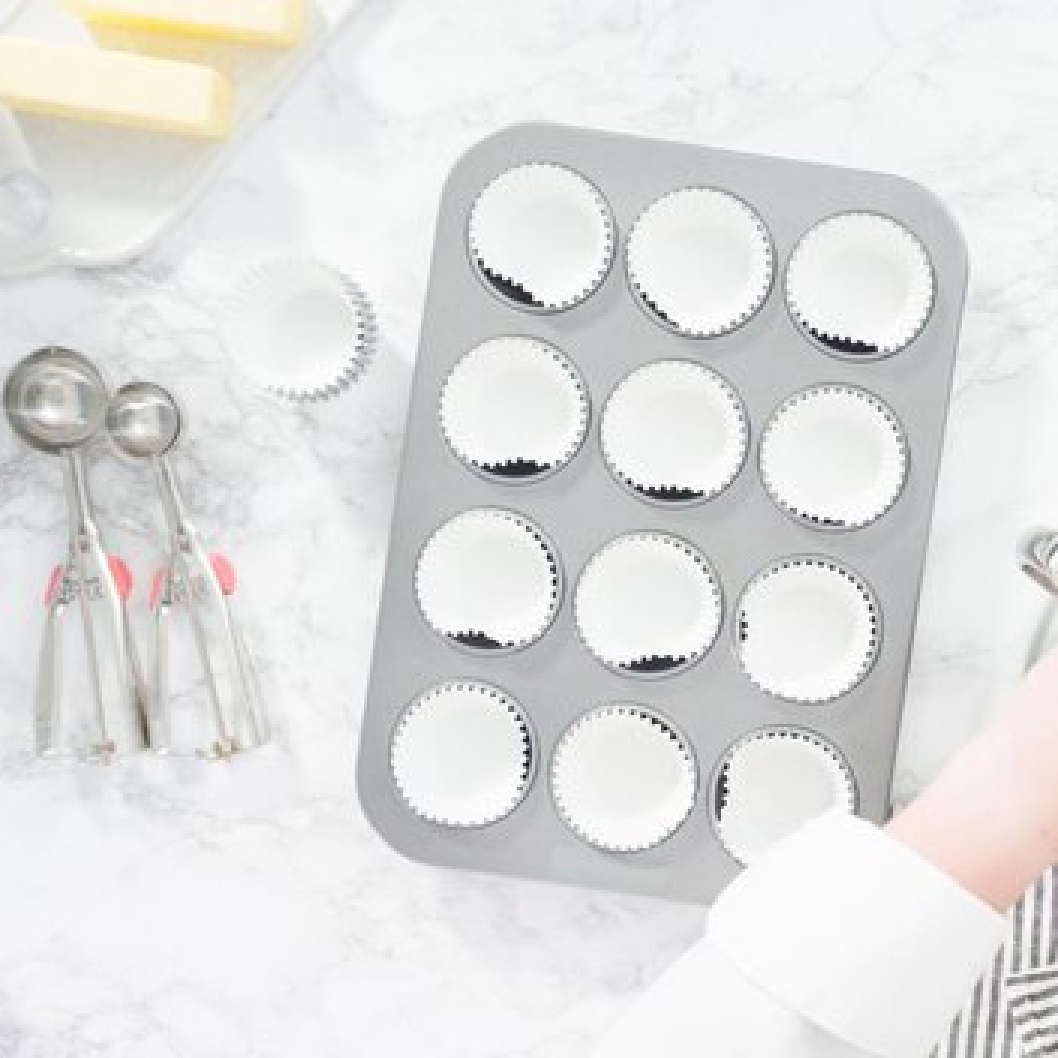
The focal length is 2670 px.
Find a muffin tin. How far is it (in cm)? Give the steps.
Pixel: (659, 506)
Endpoints: (563, 879), (743, 157)
Size in pixels = sqrt((743 - 563)^2 + (879 - 157)^2) = 744 px
Real size: about 34.9 cm
Distance from the camera = focal length * real size / size in pixels = 2670 * 34.9 / 744 = 125.2 cm
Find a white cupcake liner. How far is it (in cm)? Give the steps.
Pixel: (515, 410)
Endpoints: (440, 395), (587, 422)
Size in pixels = sqrt((587 - 440)^2 + (422 - 395)^2) = 149 px
Real size: about 7.0 cm
Distance from the camera = focal length * real size / size in pixels = 2670 * 7.0 / 149 = 125.4 cm
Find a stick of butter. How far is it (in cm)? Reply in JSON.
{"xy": [103, 85], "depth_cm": 127.5}
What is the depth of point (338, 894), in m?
1.333
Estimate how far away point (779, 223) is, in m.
1.251
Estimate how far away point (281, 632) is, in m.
1.332
